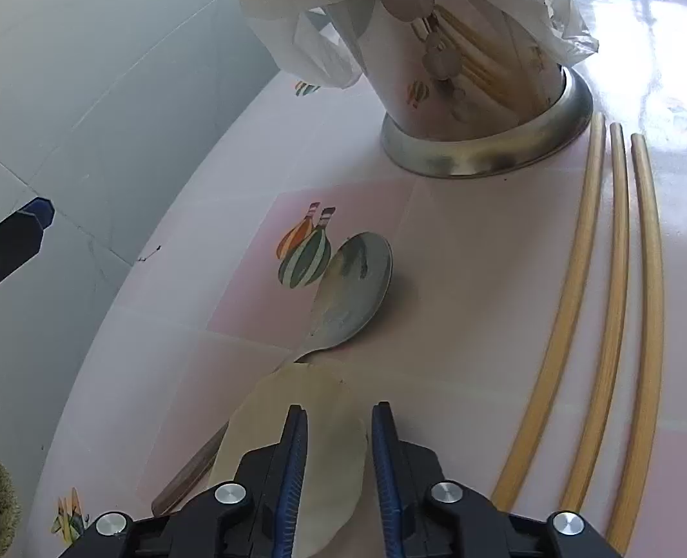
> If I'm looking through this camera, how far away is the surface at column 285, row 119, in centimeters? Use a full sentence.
The surface at column 285, row 119 appears at a camera distance of 30.2cm.
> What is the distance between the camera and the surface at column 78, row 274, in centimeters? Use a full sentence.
The surface at column 78, row 274 has a depth from the camera of 48.6cm.
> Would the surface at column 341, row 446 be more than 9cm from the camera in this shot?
yes
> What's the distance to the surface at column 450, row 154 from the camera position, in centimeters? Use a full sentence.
Relative to the camera, the surface at column 450, row 154 sits at a depth of 16.7cm.
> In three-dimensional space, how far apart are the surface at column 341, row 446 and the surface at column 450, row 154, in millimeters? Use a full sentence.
The estimated distance from the surface at column 450, row 154 to the surface at column 341, row 446 is 129mm.
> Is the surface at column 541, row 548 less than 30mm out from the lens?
no
